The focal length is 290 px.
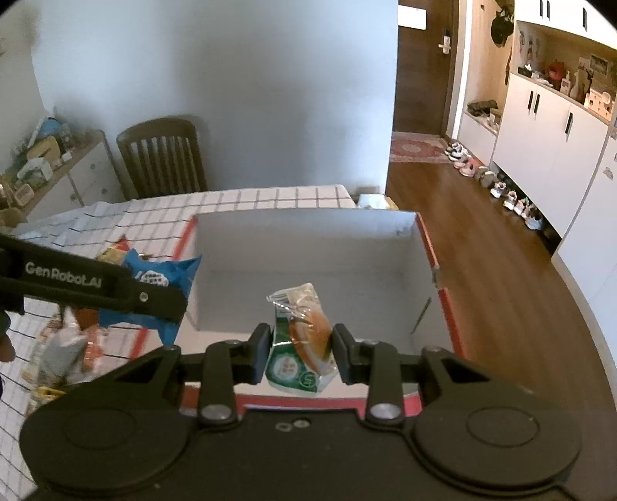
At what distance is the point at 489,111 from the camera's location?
6.423ft

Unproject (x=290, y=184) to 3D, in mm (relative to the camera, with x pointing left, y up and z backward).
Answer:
(58, 361, -1285)

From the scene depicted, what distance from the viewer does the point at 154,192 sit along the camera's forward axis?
1230mm

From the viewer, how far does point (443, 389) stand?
0.06 metres

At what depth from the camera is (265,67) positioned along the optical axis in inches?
35.13

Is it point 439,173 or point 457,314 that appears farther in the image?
point 439,173

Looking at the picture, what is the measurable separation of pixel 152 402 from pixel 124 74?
1.33 metres

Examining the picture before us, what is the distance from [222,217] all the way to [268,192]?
235 millimetres

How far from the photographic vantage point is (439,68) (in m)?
2.06

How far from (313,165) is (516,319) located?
1254mm

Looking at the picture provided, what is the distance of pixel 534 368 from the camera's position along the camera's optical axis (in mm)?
932

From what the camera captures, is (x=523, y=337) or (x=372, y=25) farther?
(x=523, y=337)

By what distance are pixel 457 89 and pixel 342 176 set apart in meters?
1.99

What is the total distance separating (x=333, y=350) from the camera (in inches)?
4.82

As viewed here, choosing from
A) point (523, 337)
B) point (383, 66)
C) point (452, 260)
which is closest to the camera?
point (383, 66)

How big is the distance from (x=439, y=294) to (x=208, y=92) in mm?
1115

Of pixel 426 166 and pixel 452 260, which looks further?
pixel 426 166

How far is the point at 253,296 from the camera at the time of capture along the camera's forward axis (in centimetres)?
38.1

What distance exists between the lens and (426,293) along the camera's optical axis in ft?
0.93

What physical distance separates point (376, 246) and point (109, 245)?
0.50 m

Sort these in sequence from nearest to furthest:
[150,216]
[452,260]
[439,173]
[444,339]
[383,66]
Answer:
[444,339] → [150,216] → [383,66] → [452,260] → [439,173]

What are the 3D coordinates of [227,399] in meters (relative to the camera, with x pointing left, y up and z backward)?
(0.018, -0.032, -0.062)

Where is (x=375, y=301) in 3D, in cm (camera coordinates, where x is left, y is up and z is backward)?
(-9.6, -5.1, -36.9)
